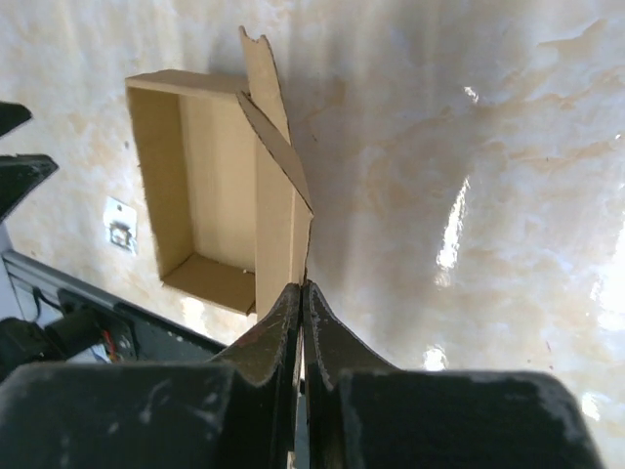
Which is further into the scene, the spot at x=443, y=209 or the spot at x=208, y=125? The spot at x=208, y=125
I'd like to know how much farther the spot at x=545, y=307 is than the spot at x=141, y=417 from where the camera is. Give it in cm. Say it as you would aloud. Twenty-one centimetres
please estimate depth for the spot at x=188, y=355
Give it in cm. Say it as you would aloud. Forty-nine centimetres
What distance separates the spot at x=413, y=16 from the camera (cm)? Say it as you would aloud. Twenty-three centimetres
What is the distance between the camera and the spot at x=573, y=102 (cm)? Say it as you would aloud. Twenty centimetres
